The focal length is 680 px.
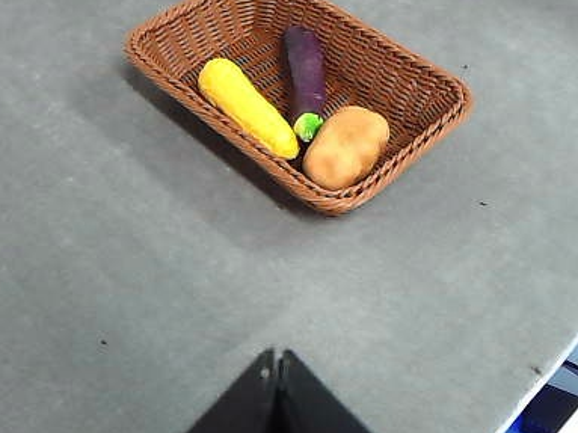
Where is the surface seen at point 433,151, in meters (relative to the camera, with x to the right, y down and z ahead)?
(0.137, -0.061, 0.653)

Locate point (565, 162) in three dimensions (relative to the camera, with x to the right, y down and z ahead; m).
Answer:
(0.258, -0.051, 0.650)

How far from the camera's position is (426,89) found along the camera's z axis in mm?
622

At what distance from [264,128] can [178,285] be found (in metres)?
0.155

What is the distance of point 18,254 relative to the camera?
22.47 inches

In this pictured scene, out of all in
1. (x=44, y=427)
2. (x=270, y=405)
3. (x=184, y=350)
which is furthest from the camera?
(x=184, y=350)

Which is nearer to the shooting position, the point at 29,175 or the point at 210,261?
the point at 210,261

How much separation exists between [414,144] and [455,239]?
93 mm

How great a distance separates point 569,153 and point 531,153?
0.036 metres

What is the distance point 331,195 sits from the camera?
1.780 ft

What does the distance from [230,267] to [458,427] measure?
216 mm

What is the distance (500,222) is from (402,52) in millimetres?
176

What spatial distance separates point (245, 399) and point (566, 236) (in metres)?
0.549

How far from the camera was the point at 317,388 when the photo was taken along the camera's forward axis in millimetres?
109

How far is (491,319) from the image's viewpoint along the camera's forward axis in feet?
1.787

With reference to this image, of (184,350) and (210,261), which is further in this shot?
(210,261)

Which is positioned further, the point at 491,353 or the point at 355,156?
the point at 355,156

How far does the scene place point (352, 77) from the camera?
0.681 m

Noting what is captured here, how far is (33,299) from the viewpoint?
54.5cm

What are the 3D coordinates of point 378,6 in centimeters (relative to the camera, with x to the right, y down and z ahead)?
(10.1, -23.7, 78.6)

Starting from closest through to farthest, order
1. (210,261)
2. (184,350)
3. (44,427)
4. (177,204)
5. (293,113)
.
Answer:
(44,427), (184,350), (210,261), (177,204), (293,113)

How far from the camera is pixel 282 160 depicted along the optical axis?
0.560m

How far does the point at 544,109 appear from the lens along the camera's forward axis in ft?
2.272
